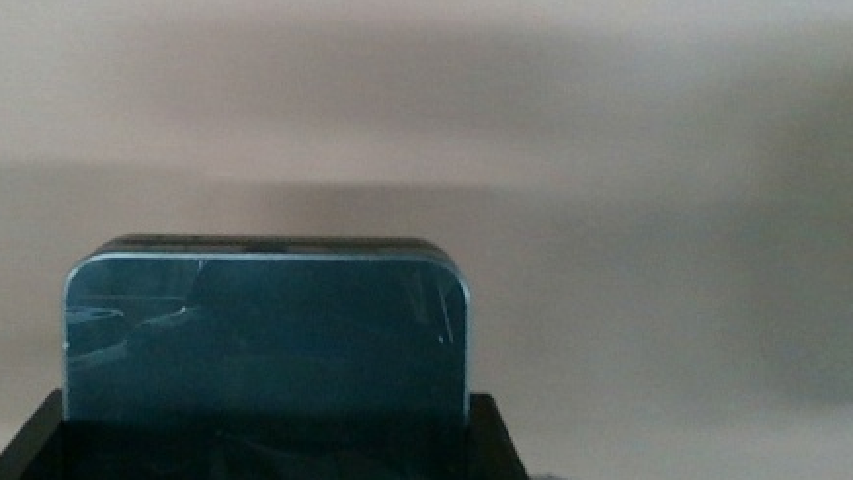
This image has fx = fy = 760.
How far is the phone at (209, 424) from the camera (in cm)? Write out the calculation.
Real size: about 6.9 cm
Opposite edges: (67, 424), (465, 424)
Size in pixels = 465 - 67 = 398 px
Depth = focal length * real size / size in pixels = 760 * 6.9 / 398 = 13.2 cm
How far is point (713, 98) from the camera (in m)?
0.24
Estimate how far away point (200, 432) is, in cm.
13.0
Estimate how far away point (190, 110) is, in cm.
22.1
